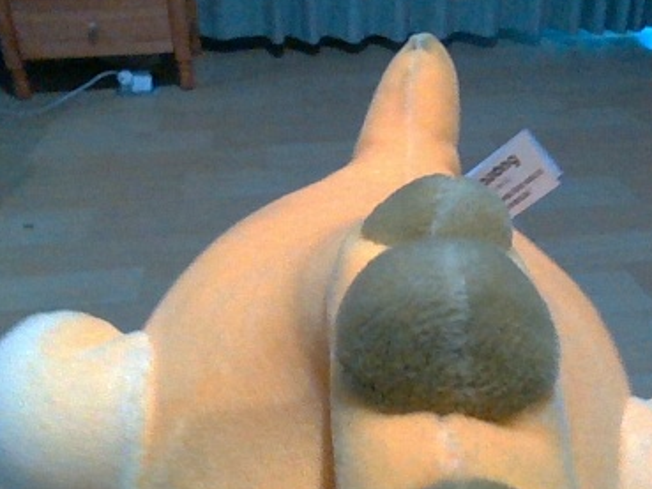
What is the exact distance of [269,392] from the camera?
122mm

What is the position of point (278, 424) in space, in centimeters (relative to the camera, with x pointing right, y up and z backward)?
(-0.8, -3.0, -11.8)

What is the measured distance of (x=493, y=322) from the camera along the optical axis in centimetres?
6.9

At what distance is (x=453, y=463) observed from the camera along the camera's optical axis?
0.066m

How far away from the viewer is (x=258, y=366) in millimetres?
126

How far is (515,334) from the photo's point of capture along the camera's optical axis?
0.070 m

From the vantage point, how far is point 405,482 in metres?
0.066

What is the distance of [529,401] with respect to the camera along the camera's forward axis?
0.070 m

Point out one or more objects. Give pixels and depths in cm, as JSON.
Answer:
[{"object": "plush toy", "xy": [244, 417], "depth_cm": 12.3}]

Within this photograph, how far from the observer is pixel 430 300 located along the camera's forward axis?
7.0 cm
